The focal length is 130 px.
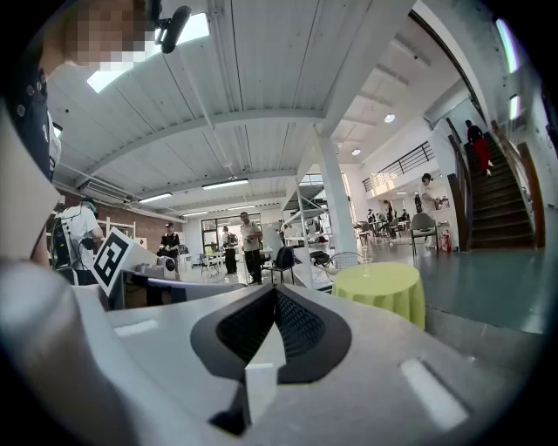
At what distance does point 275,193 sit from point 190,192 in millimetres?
2836

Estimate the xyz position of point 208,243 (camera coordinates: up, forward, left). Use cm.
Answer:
(-84.3, 434.8, 242.5)

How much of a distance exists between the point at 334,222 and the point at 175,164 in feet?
10.766

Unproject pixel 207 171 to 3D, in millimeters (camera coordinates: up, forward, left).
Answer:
(1181, 2868, 1692)

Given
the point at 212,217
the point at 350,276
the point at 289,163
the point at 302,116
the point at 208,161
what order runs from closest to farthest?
1. the point at 350,276
2. the point at 302,116
3. the point at 208,161
4. the point at 289,163
5. the point at 212,217

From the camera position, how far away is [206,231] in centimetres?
438.6

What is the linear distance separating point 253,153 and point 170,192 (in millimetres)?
2639

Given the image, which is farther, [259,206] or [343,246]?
[259,206]

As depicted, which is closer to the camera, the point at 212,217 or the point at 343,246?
the point at 343,246

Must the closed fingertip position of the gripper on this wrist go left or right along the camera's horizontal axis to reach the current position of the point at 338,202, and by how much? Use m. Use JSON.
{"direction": "right", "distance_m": 0.887}

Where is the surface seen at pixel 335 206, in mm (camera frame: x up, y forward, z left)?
(196, 1762, -821)

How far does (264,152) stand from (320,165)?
1249 mm

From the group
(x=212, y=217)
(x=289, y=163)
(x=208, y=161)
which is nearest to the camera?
(x=208, y=161)

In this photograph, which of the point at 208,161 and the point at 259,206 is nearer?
the point at 208,161

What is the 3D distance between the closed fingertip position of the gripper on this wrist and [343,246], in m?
1.859

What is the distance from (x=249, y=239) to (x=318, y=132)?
8.036ft

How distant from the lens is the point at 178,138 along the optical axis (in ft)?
4.902

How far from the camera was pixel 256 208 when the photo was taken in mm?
4655

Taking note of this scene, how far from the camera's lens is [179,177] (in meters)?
2.800

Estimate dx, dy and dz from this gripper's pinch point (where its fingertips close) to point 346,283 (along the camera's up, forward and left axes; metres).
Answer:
(-0.371, 0.659, -0.469)

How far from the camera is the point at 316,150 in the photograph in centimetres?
204.6

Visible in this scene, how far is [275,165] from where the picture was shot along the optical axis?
3.192m

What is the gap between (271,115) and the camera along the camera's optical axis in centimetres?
151.3

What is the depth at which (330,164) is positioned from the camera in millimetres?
1850

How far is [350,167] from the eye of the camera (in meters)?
6.530

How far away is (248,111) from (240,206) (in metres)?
3.341

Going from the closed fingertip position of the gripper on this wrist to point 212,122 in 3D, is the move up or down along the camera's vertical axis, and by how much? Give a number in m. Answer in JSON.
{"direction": "up", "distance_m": 1.372}
